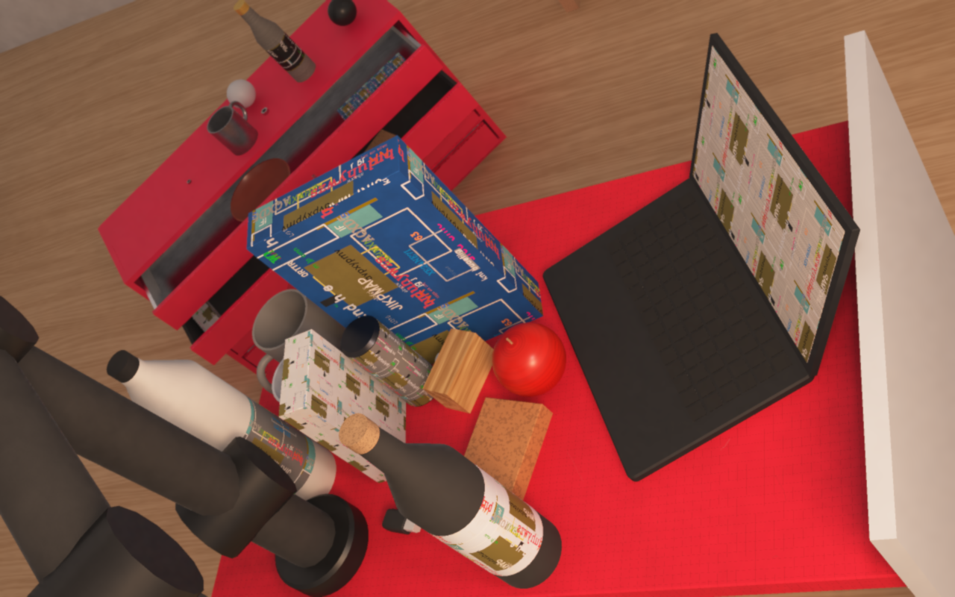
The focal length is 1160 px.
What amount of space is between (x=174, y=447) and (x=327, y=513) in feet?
0.851

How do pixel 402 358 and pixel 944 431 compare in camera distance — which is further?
pixel 402 358

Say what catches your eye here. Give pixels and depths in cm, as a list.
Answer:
- box (509, 441): 123.4 cm
- bottle (222, 416): 123.9 cm

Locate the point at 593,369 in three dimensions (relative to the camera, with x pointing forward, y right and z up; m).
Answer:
(1.239, 0.124, -0.076)

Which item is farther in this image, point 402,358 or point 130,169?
point 130,169

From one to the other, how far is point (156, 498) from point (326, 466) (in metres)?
1.717

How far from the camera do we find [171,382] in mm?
1204

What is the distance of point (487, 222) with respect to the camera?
1.462 meters

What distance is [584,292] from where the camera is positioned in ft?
4.269

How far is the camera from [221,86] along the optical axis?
381.2cm

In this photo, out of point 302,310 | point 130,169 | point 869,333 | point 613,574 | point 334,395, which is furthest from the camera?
point 130,169

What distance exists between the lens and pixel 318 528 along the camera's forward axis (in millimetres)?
1263

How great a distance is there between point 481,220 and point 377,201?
328 mm

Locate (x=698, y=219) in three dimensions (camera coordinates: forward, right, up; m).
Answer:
(1.265, 0.241, 0.086)

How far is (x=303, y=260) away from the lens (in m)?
1.219

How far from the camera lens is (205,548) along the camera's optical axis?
2748 millimetres

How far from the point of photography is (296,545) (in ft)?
4.088

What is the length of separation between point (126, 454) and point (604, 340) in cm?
50.6
